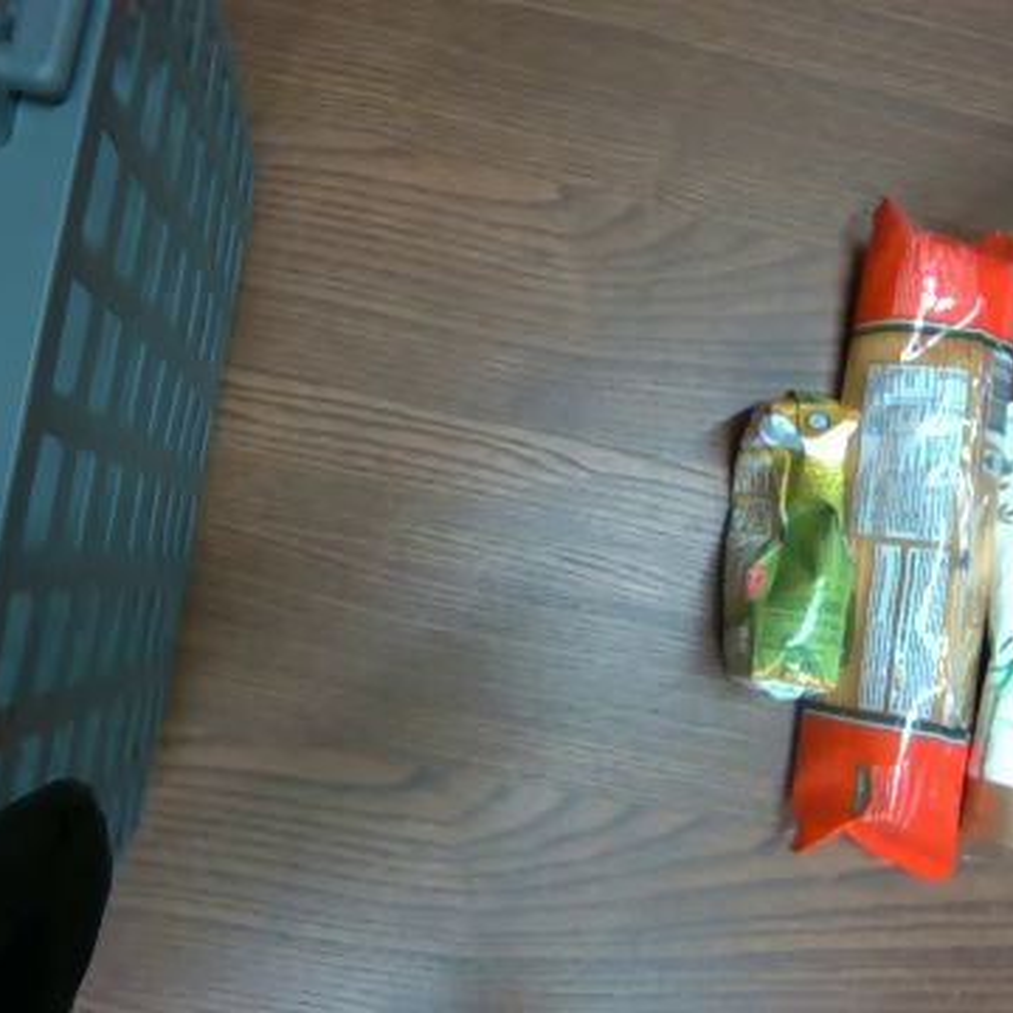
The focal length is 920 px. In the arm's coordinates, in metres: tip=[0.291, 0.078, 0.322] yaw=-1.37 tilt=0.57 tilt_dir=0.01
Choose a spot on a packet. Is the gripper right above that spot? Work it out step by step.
Packet: pixel (789, 566)
Where the gripper would land: (480, 656)
Offset right in the image ≈ 0.128 m
Offset up in the image ≈ 0.041 m
Image right, in the arm's axes = (cos(yaw), sin(yaw)) = (cos(-1.37), sin(-1.37)) = (0.199, -0.980)
Image up, in the arm's axes = (-sin(yaw), cos(yaw)) = (0.980, 0.199)
Move = offset right × image right + offset up × image up = 0.128 × (0.199, -0.980) + 0.041 × (0.980, 0.199) = (0.066, -0.117) m
New position = tip + move = (0.291, 0.078) + (0.066, -0.117) = (0.357, -0.039) m
Length of the move = √(0.066² + (-0.117)²) = 0.134 m
Lined up (within 0.02 m)? 0.134 ≥ 0.02, so no
